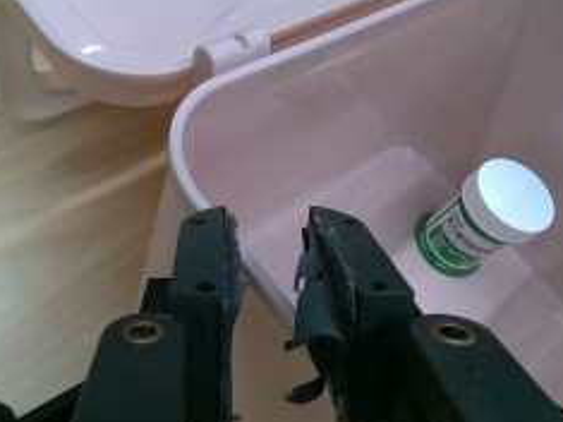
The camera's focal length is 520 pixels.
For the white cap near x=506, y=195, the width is 3.8 cm.
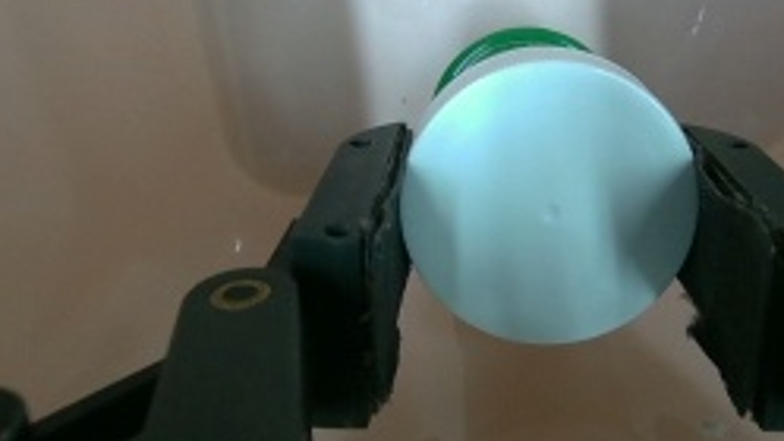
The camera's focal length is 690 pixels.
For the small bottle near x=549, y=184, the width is 3.9 cm.
